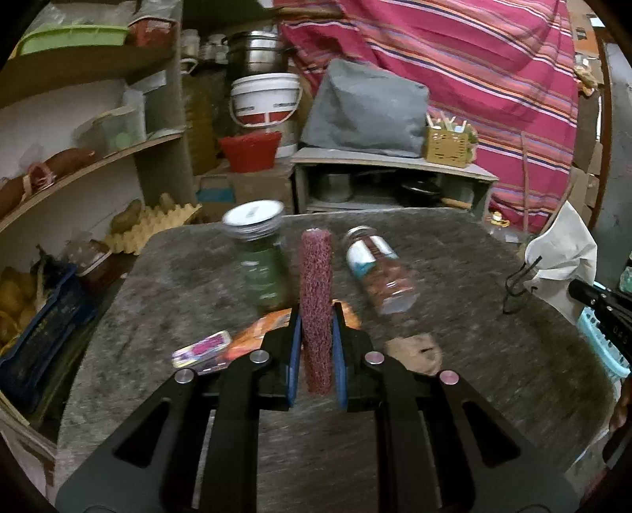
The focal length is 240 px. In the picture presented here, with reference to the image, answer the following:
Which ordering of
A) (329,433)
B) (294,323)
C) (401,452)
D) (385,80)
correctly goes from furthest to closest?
(385,80) > (329,433) > (294,323) > (401,452)

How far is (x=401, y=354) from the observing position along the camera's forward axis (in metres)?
0.190

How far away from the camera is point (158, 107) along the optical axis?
580 mm

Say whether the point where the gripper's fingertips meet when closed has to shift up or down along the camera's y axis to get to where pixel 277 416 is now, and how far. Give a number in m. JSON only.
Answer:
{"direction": "down", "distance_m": 0.111}

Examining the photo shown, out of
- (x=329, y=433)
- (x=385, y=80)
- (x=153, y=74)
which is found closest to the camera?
(x=329, y=433)

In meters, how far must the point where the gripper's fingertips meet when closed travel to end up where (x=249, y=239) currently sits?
0.124

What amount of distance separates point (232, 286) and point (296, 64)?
1.143 meters

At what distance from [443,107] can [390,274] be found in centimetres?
111.0

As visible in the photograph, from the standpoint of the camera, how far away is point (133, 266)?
1.217ft

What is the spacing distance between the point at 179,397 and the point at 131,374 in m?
0.240

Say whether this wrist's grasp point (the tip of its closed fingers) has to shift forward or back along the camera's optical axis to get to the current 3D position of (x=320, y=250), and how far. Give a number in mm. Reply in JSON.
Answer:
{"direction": "back", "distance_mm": 21}

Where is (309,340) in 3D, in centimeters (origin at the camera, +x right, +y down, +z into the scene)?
(-0.3, 4.1, 10.7)

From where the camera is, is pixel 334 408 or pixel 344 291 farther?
pixel 344 291

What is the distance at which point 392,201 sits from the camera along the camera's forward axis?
940 millimetres

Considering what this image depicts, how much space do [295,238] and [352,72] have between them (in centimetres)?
73.2

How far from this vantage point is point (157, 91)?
0.547m

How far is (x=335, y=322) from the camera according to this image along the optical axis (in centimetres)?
10.6

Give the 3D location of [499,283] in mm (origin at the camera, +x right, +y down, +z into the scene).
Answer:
(285, 50, 300)

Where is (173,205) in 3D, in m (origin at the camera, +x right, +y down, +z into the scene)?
(-0.490, -0.160, 0.728)

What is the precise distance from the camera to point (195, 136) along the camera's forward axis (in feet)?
2.505

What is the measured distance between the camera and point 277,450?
0.150 m

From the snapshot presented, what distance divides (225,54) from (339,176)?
83.4 cm

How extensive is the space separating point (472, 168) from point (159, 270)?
102.7 cm

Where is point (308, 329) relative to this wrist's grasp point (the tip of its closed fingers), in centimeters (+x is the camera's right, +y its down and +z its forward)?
(-0.3, 0.0, -2.4)

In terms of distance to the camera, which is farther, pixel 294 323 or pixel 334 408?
pixel 334 408

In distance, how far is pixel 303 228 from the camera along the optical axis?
1.457 ft
